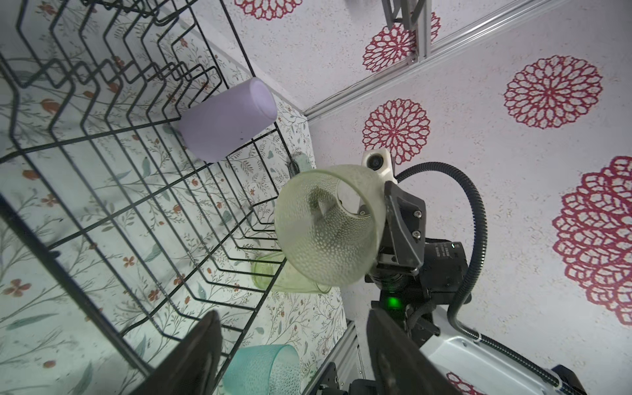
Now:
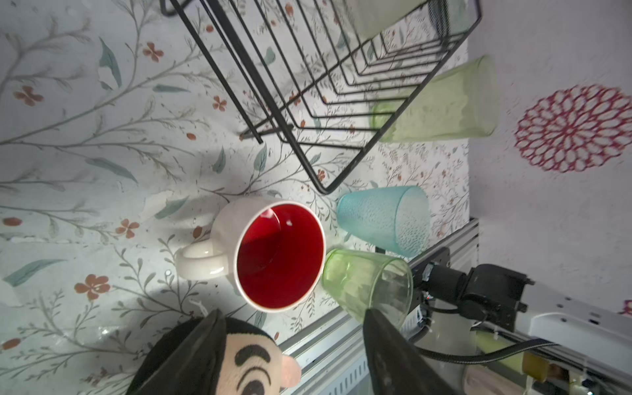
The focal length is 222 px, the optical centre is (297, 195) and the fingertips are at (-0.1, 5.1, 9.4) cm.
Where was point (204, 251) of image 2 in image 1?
out of view
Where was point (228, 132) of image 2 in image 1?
[101, 339]
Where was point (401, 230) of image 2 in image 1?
[280, 383]
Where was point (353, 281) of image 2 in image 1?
out of view
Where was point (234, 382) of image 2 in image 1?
out of view
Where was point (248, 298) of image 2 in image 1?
out of view
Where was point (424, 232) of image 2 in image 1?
[298, 381]
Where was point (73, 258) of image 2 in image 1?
out of view
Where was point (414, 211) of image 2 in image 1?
[289, 361]
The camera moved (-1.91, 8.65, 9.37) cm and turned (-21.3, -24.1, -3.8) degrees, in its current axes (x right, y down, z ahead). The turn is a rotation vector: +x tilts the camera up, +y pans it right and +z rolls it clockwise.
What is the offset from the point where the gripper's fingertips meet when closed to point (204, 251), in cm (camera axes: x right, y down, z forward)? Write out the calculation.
Match in image 1: out of view, so can't triangulate
Estimated depth ≈ 19.1 cm
Right of the camera ≈ -8.0 cm
Down from the camera ≈ 4.5 cm
From the fingertips = (right, down, depth) − fingertips = (-8.0, 4.5, 19.1) − (-0.1, 5.1, 9.4) = (-7.9, -0.6, 9.7) cm
If I closed now, would that point be between the fingertips? no
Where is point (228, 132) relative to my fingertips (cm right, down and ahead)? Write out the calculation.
Match in image 1: (101, 339)
Lens distortion: small, but non-square pixels can throw off triangulation
Estimated depth ≈ 22.7 cm
Right of the camera ≈ -7.0 cm
Down from the camera ≈ -6.1 cm
From the fingertips = (right, down, depth) − fingertips = (-7.0, -6.1, 22.7) − (-0.1, 5.1, 9.4) = (-6.9, -11.2, 13.3) cm
If I closed now, would that point be between the fingertips? no
